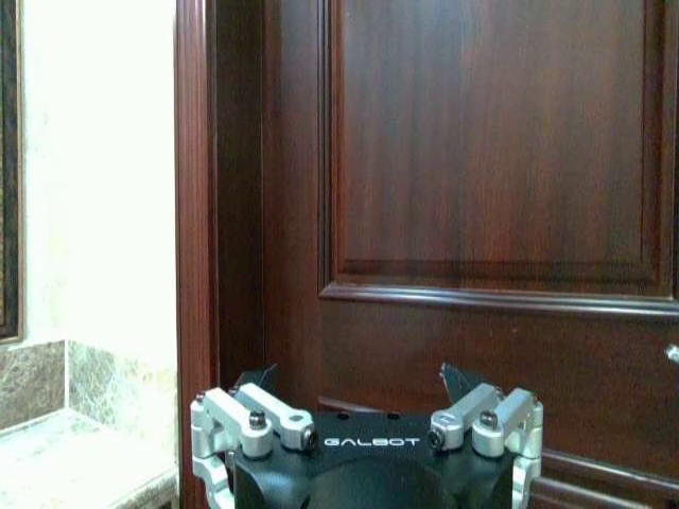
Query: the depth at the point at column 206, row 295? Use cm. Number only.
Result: 50.2
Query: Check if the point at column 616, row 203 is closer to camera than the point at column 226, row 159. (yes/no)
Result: yes
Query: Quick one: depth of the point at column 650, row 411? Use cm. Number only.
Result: 34.0
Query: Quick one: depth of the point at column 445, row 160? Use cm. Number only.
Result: 43.6
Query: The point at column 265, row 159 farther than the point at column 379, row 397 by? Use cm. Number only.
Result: 9.1
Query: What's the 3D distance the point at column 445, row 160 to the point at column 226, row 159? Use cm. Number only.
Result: 31.8
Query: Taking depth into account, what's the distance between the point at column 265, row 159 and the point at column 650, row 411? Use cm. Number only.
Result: 55.3
